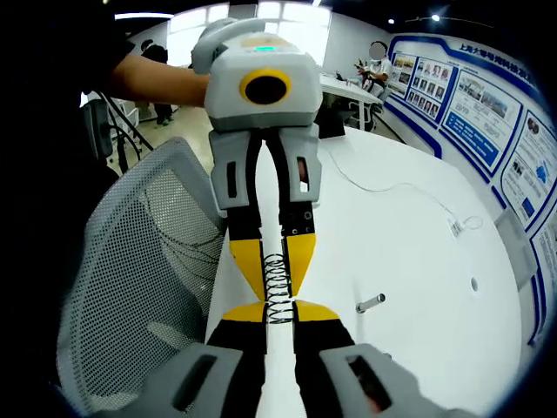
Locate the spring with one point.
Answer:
(277, 291)

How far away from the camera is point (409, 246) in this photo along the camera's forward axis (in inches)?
12.27

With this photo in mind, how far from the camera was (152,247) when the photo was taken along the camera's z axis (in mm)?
199

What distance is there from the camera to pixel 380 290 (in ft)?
0.817

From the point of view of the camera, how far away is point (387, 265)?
11.04 inches

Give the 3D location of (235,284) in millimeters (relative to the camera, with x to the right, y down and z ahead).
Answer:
(-65, 96, 240)

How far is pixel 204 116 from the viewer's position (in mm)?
2594

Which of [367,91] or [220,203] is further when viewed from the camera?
[367,91]

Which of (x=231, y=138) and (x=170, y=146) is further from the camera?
(x=170, y=146)

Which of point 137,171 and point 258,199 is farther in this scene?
point 258,199

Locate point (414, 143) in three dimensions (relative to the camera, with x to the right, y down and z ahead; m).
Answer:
(2.326, -1.276, 2.409)

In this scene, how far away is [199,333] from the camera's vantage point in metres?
0.232

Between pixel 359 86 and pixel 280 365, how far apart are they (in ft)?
10.840

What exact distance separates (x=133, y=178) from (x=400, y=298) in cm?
43.0

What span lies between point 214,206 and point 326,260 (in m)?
0.209

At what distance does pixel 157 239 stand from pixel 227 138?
17.7cm

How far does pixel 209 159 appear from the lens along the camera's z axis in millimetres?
1759

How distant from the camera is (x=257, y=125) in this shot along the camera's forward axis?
0.121 metres
